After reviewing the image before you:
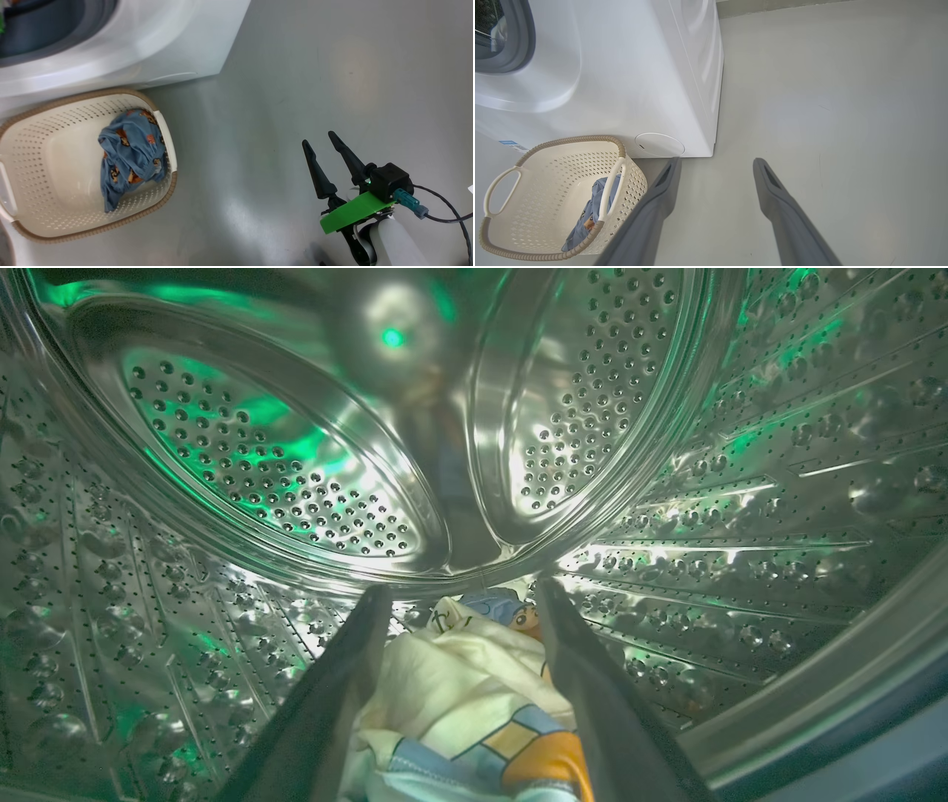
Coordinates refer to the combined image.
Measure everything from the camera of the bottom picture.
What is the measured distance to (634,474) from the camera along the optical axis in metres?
0.311

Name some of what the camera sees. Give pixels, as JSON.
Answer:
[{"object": "cream garment", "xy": [451, 682]}, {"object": "steel drum", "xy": [295, 490]}]
